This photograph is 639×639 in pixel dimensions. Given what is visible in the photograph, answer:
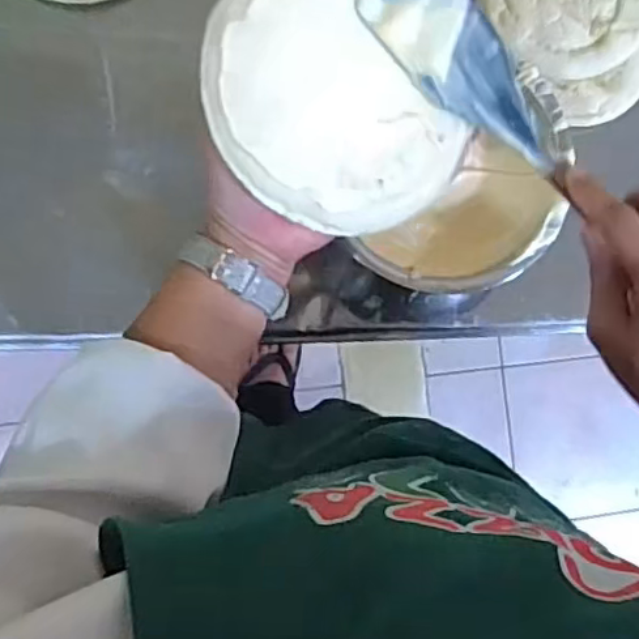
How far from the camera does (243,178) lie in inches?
16.14

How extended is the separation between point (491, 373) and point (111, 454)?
1161 mm

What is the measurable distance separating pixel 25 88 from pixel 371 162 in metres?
0.353

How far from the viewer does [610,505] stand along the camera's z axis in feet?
4.654

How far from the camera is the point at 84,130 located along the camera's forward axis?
25.43 inches

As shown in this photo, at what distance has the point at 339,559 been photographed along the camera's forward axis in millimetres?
255

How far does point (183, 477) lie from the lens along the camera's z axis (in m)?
0.400

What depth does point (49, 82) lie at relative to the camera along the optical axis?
0.641 meters

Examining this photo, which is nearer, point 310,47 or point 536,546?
point 536,546

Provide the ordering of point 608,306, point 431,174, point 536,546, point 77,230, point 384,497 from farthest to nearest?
1. point 77,230
2. point 431,174
3. point 608,306
4. point 384,497
5. point 536,546

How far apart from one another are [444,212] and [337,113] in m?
0.226

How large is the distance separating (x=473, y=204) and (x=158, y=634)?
0.454 m

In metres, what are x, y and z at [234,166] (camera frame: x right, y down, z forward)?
(-0.042, -0.079, 0.408)

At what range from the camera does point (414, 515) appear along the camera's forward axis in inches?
11.58

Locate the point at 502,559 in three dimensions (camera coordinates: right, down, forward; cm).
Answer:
(6.4, 8.4, 26.3)

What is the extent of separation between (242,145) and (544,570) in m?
0.252

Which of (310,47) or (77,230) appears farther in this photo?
(77,230)

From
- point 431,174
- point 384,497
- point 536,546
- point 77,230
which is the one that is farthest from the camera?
point 77,230

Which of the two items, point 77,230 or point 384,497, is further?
point 77,230

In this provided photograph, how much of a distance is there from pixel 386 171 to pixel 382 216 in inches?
1.02

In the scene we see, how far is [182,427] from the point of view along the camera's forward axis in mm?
398

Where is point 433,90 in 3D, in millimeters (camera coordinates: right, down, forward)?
(63, -124, 415)

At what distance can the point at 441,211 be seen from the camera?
616 mm
